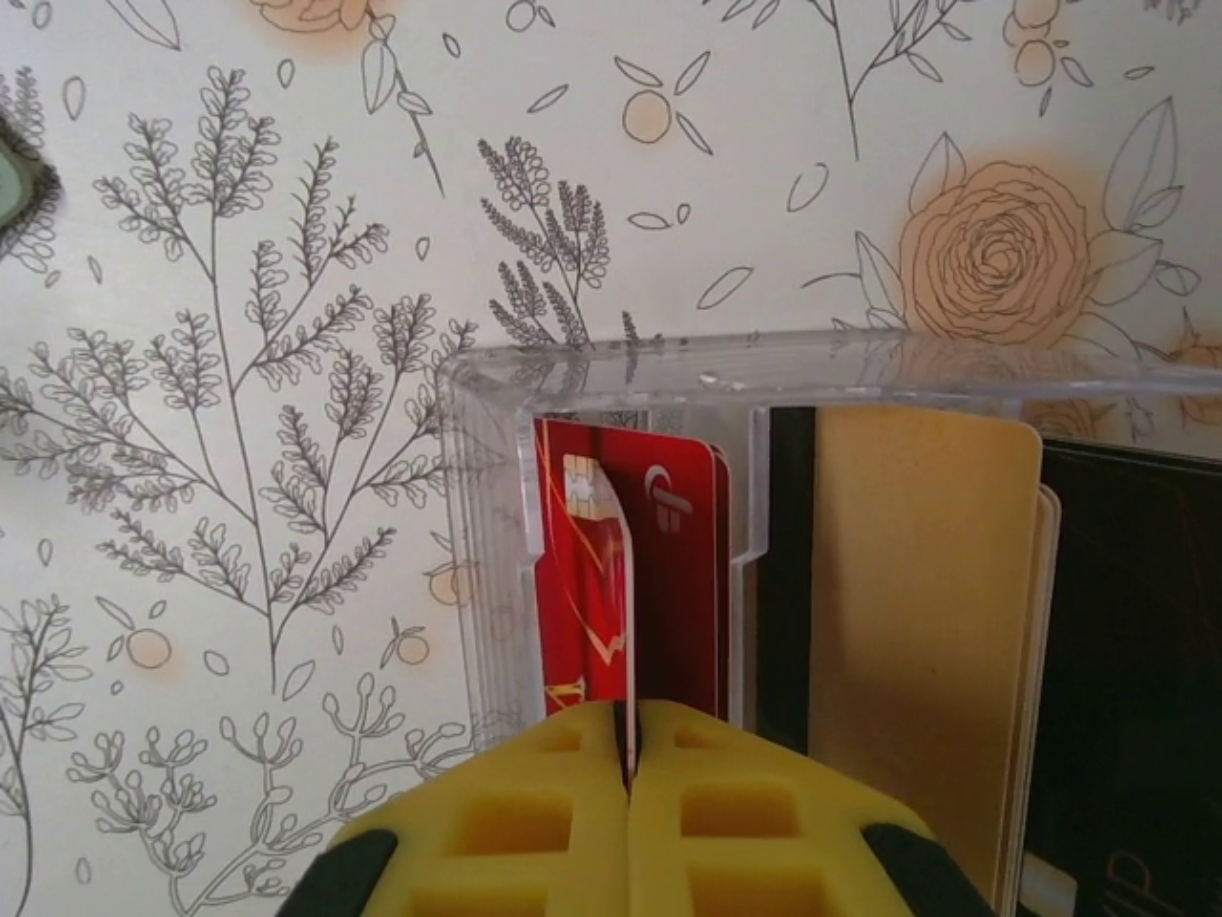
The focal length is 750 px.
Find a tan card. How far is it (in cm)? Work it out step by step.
Pixel: (927, 612)
Edges: (812, 657), (1043, 664)
Size in the image = √((1043 - 812)² + (664 - 657)²) = 231 px
Actual size ≈ 3.5 cm
Depth = focal length · actual size / size in the image = 750 · 3.5 / 231 = 11.4 cm
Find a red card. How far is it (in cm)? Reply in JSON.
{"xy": [669, 574], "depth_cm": 11.2}
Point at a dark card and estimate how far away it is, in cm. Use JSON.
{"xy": [1127, 648], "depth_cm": 10.1}
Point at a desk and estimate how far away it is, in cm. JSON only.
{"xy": [230, 230], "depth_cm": 13.8}
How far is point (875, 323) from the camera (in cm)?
15.2
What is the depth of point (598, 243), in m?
0.144
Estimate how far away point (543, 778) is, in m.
0.072
